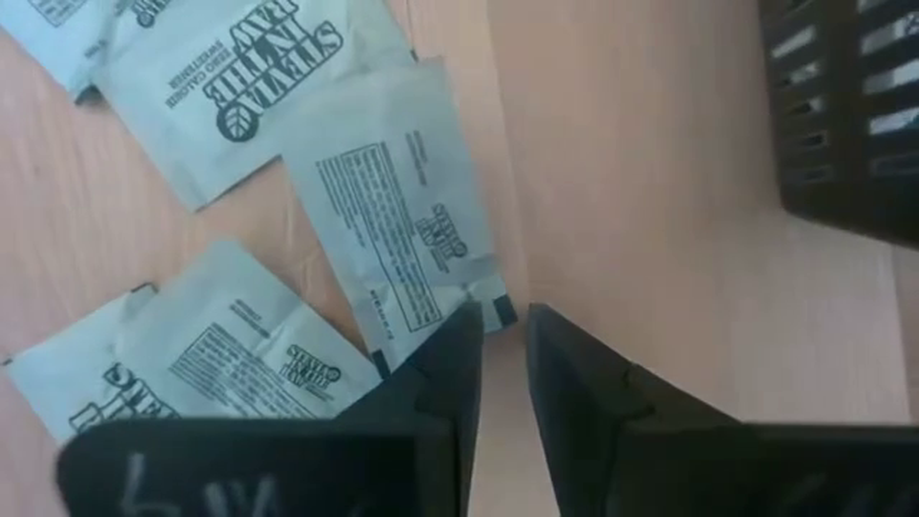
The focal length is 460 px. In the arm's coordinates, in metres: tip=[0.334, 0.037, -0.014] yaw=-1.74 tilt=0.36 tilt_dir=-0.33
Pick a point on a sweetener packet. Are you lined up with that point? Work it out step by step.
Sweetener packet: pixel (227, 345)
Going straight down, the gripper lands at: (503, 339)
Gap right in the image ≈ -0.062 m
Gap up in the image ≈ 0.000 m
Image right, in the arm's axes = (cos(yaw), sin(yaw)) = (cos(-1.74), sin(-1.74)) = (-0.168, -0.986)
Image up, in the arm's axes = (-sin(yaw), cos(yaw)) = (0.986, -0.168)
Move = gap right × image right + gap up × image up = -0.062 × (-0.168, -0.986) + 0.000 × (0.986, -0.168) = (0.010, 0.061) m
New position = tip + move = (0.334, 0.037) + (0.010, 0.061) = (0.344, 0.098) m
Length of the move = √(0.010² + 0.061²) = 0.062 m
Lined up (within 0.02 m)? 0.062 ≥ 0.02, so no
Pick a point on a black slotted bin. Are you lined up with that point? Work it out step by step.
Black slotted bin: pixel (840, 43)
Going straight down, the gripper lands at: (503, 339)
Gap right in the image ≈ 0.059 m
Gap up in the image ≈ 0.059 m
Image right, in the arm's axes = (cos(yaw), sin(yaw)) = (cos(-1.74), sin(-1.74)) = (-0.168, -0.986)
Image up, in the arm's axes = (-sin(yaw), cos(yaw)) = (0.986, -0.168)
Move = gap right × image right + gap up × image up = 0.059 × (-0.168, -0.986) + 0.059 × (0.986, -0.168) = (0.048, -0.068) m
New position = tip + move = (0.334, 0.037) + (0.048, -0.068) = (0.382, -0.031) m
Length of the move = √(0.048² + (-0.068)²) = 0.083 m
Lined up (within 0.02 m)? 0.083 ≥ 0.02, so no
